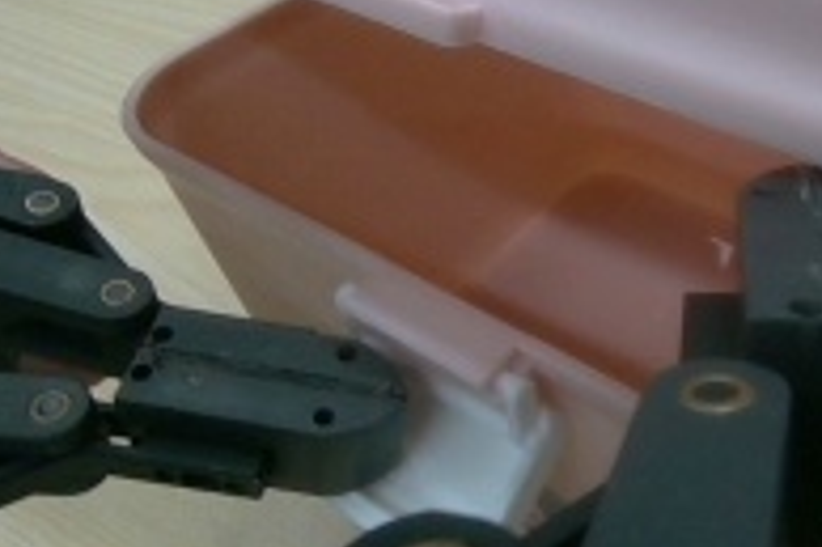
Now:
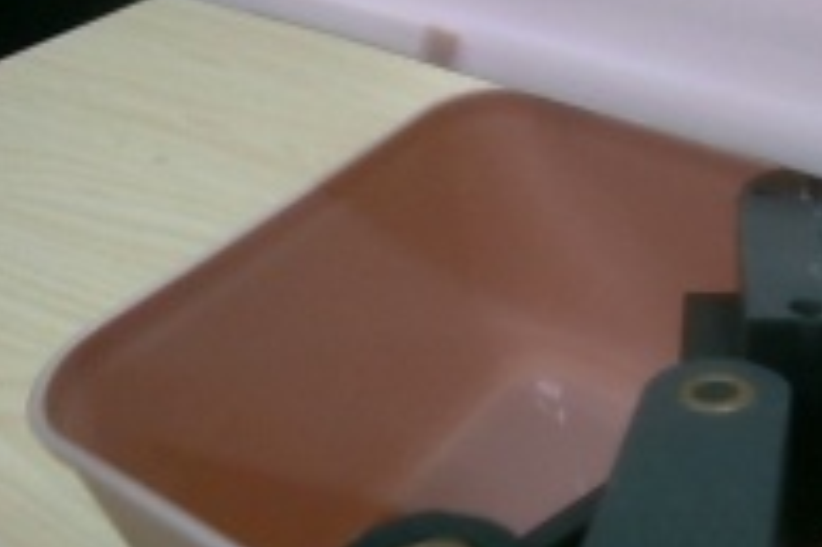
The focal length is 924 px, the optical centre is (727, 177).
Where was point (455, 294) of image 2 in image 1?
[530, 78]
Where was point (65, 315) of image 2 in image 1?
hidden
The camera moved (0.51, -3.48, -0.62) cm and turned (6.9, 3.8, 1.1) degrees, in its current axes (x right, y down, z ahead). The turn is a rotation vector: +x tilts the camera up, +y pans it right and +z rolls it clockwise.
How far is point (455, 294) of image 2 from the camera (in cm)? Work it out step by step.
Same point in image 1: (530, 78)
Lens distortion: small
With the camera's turn undone = (530, 78) rotated by (-6.9, -3.8, -1.1) degrees = (465, 193)
Shift in y = 193 - 294 = -101 px
Pixels from centre = 193 - 177 = 16 px
Depth = (focal length × move down - pixels from centre × move ahead) / shift = (924 × (-3.48) - 16 × (-0.62)) / (-101) = (-3215.52 - (-9.92)) / (-101) = -3205.6 / (-101) = 31.7 cm
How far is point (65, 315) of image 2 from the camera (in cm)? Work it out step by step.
Same point in image 1: hidden, so can't triangulate
Depth ≈ 39.3 cm
